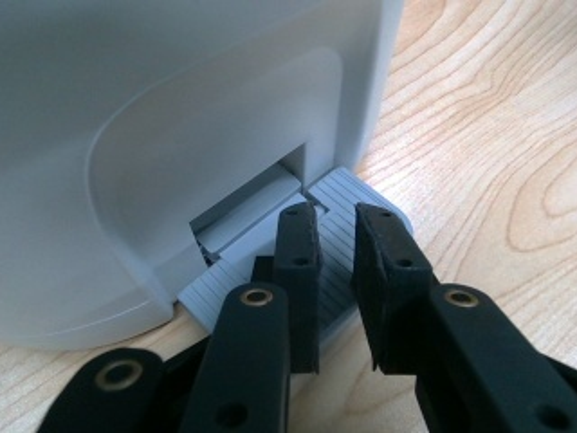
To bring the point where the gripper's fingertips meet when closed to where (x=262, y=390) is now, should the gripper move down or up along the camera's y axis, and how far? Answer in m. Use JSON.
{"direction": "down", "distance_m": 0.016}

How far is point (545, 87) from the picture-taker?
0.175 metres

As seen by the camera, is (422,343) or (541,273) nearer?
(422,343)

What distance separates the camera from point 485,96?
0.173m

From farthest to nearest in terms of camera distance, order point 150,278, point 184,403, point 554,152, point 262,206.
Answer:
point 554,152 > point 262,206 > point 150,278 > point 184,403

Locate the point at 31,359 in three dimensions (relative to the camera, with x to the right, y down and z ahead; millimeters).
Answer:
(-74, 41, 113)

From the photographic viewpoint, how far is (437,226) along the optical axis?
133mm

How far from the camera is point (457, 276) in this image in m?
0.121

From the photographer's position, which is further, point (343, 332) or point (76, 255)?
point (343, 332)

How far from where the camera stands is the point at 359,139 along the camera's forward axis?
0.121 metres

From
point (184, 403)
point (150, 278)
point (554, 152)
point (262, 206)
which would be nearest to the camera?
point (184, 403)

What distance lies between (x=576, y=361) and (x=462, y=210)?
56 millimetres

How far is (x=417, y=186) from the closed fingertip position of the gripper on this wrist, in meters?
0.051

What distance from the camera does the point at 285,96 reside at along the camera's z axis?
0.089m

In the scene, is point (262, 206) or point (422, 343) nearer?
point (422, 343)

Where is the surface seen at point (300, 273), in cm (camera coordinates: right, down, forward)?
(0.2, 1.1, 7.5)

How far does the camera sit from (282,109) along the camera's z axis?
0.092 m

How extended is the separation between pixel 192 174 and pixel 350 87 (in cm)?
5.1

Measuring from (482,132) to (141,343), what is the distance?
0.485 ft

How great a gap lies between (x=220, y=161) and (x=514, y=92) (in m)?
0.151

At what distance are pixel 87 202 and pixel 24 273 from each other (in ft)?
0.067

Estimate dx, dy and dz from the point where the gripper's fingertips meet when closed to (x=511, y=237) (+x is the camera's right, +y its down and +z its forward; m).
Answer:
(0.063, 0.001, 0.017)

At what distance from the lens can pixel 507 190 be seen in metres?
0.141

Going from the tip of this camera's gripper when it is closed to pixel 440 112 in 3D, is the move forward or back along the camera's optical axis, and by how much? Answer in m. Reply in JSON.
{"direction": "forward", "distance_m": 0.055}

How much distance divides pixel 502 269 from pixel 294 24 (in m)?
0.098

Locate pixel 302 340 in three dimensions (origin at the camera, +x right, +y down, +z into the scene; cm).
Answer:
(0.3, 2.5, 7.8)

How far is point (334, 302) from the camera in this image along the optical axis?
0.097 m
